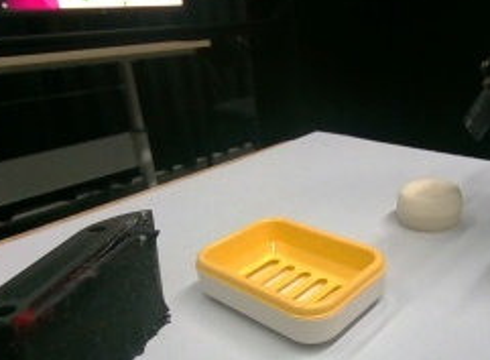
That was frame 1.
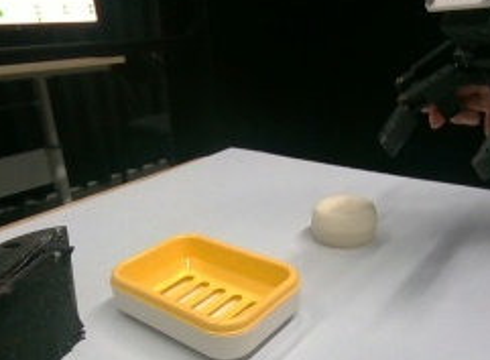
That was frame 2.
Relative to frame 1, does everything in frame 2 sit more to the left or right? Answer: Left.
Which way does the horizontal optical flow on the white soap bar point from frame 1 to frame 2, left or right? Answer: Left.
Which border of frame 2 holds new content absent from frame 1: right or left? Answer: Right.
